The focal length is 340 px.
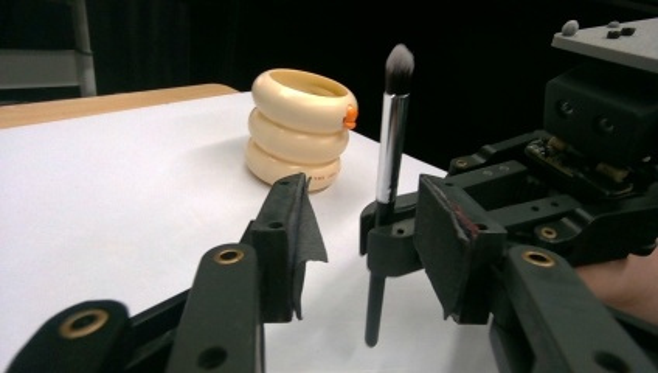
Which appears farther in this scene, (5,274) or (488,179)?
(5,274)

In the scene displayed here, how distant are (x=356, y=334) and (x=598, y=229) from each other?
0.15 meters

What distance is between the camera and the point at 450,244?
0.08 meters

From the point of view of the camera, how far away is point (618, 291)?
0.15 meters

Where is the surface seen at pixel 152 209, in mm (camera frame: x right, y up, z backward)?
(-142, -18, -270)

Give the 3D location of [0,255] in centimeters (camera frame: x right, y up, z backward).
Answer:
(-19.8, -4.1, -20.2)

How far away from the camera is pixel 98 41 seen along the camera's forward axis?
57.62 inches

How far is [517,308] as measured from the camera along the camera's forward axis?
0.06 m

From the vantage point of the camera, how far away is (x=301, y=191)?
98 mm

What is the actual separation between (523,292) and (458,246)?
18 millimetres

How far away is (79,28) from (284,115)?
5.070 feet

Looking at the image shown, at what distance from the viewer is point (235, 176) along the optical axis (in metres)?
0.34

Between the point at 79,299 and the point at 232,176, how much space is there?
173mm

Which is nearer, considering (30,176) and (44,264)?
(44,264)

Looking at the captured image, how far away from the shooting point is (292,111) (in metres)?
0.29

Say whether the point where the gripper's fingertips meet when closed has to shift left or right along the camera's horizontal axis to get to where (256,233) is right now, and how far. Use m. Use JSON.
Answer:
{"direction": "left", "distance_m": 0.026}

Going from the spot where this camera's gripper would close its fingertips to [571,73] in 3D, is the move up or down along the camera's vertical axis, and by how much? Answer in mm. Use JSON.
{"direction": "up", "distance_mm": 56}

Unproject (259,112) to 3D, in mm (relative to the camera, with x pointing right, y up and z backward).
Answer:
(-65, 69, -313)

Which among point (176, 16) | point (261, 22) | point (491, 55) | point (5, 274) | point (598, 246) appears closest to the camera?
point (598, 246)

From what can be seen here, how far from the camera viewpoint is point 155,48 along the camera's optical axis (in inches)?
70.19

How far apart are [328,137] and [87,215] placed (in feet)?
0.66

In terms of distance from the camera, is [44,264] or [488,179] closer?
[488,179]

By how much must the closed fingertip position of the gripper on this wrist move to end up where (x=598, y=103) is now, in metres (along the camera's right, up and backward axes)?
(0.095, 0.040, -0.017)

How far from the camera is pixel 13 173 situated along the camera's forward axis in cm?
26.5

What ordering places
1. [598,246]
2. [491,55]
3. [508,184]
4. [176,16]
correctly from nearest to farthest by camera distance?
[598,246], [508,184], [491,55], [176,16]

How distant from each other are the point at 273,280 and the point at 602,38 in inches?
6.21

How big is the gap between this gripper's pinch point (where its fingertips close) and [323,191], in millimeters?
243
